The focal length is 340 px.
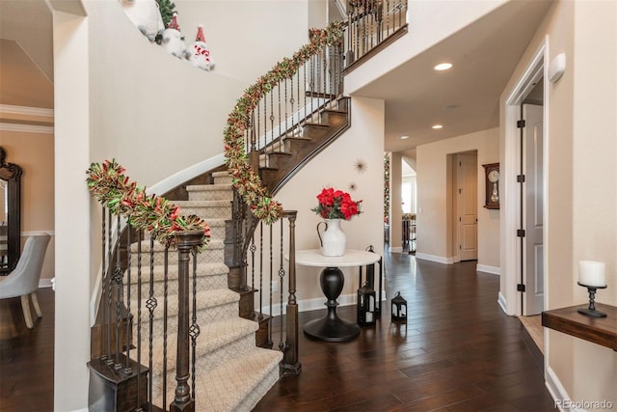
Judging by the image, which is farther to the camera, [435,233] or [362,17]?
[435,233]

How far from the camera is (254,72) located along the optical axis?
16.9ft

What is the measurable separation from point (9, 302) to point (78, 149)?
12.6ft

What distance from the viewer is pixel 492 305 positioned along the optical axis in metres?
4.20

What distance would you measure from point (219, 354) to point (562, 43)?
117 inches

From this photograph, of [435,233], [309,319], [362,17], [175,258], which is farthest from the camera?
[435,233]

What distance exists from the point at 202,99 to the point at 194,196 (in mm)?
1273

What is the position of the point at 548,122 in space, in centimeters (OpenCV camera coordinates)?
(170, -59, 240)

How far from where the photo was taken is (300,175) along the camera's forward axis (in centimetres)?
409

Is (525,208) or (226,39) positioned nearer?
(525,208)

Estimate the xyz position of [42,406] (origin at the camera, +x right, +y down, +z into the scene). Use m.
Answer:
(-1.66, 1.26, 2.12)

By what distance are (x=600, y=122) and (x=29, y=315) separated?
4.93 meters

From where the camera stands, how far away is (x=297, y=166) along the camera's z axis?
4.06 metres

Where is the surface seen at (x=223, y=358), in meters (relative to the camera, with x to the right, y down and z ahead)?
(-0.58, 1.04, 2.32)

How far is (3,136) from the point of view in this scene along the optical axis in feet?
16.7

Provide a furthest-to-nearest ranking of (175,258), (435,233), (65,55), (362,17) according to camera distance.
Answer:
(435,233)
(362,17)
(175,258)
(65,55)

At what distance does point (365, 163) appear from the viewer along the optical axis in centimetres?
444

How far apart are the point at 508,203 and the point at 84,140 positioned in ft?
13.3

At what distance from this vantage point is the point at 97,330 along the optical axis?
205 cm

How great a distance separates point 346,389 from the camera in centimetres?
232

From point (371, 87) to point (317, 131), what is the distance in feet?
2.69

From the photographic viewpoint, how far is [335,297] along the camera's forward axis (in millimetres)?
3369

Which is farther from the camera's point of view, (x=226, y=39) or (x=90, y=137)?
(x=226, y=39)
